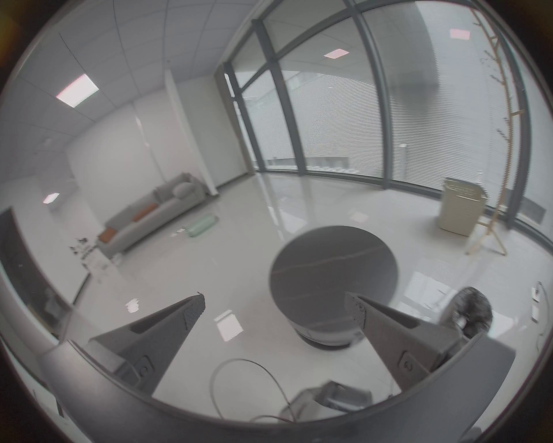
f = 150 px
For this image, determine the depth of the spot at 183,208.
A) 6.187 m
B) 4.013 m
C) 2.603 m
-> C
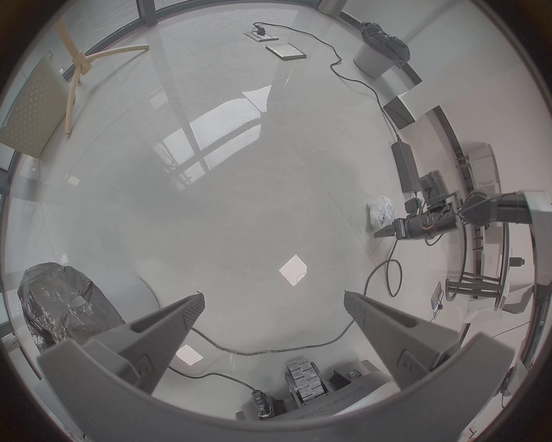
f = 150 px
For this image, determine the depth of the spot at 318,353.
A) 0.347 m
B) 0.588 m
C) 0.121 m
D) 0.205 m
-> A
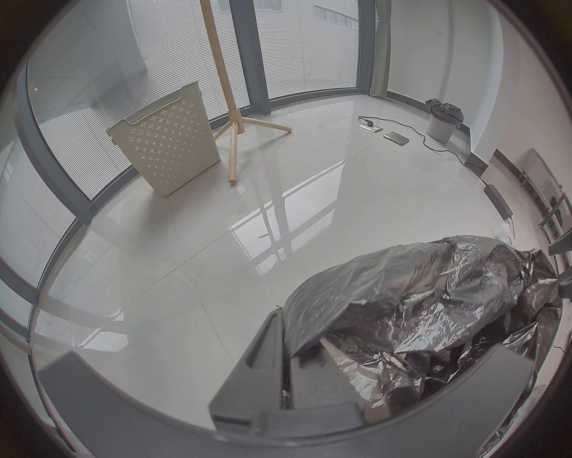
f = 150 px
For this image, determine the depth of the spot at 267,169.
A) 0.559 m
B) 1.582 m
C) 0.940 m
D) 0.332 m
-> A
